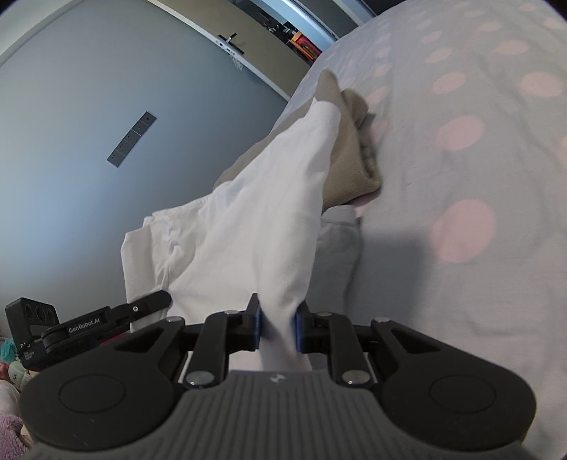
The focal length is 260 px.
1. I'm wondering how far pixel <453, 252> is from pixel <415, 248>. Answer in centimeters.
4.3 centimeters
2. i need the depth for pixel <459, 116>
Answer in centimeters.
26.9 centimeters
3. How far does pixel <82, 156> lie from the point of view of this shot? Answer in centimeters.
116.1 centimeters
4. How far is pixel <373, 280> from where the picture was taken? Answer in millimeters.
264 millimeters
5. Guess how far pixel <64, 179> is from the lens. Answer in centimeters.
110.4 centimeters
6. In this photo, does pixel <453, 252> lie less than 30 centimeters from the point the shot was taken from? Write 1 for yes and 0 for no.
1
